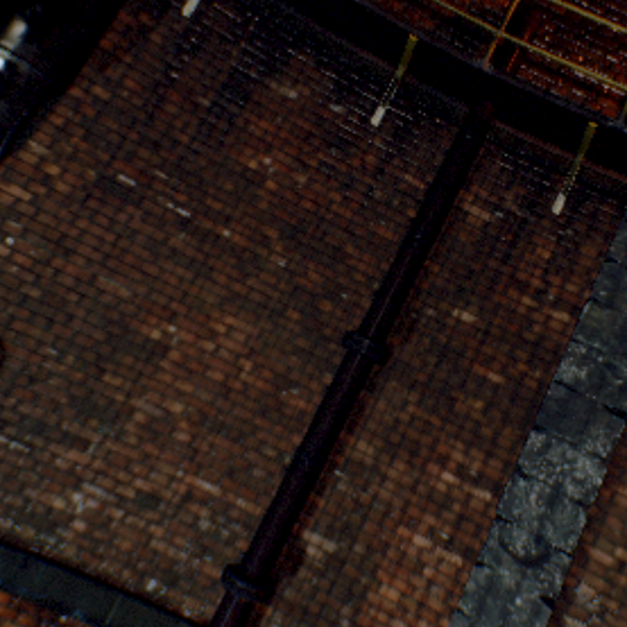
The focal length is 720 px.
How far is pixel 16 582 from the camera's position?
6.36m

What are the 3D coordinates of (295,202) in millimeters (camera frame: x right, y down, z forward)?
(-124, -1015, 6533)

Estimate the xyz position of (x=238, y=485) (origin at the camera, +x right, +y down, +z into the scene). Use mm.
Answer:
(-547, 1380, 6502)

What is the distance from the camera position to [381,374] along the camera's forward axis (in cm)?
645

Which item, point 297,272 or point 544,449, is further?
point 297,272

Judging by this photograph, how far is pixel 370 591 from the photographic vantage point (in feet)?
20.6

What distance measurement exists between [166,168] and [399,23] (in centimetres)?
235

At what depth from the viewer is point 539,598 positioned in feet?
18.7

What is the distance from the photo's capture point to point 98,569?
6499 millimetres

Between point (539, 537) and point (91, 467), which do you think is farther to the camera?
point (91, 467)

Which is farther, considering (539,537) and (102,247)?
(102,247)

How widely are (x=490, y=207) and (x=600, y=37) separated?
2000 mm

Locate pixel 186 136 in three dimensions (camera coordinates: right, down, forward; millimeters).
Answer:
(-1045, -1553, 6414)

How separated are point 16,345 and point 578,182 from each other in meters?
4.89

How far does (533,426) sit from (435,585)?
150 cm

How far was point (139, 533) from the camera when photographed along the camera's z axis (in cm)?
651

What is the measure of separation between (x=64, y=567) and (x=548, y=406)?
4.00 meters

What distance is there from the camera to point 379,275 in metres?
6.51

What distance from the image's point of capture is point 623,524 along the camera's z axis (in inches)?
226

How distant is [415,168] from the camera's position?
653cm

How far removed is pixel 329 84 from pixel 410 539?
403cm
